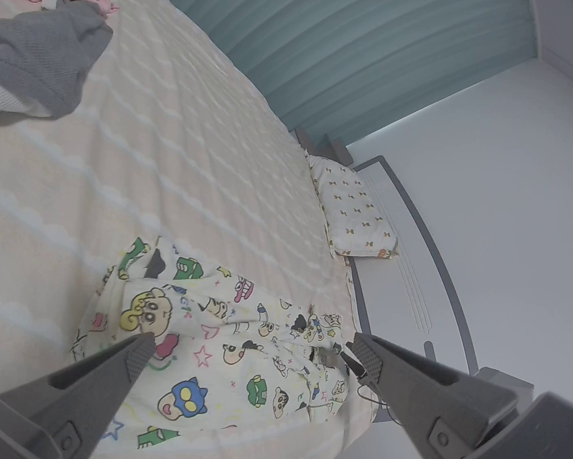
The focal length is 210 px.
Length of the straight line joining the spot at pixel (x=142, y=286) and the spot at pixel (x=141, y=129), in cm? 23.8 centimeters
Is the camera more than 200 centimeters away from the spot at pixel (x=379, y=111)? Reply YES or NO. NO
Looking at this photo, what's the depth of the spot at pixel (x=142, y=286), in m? 0.160 meters
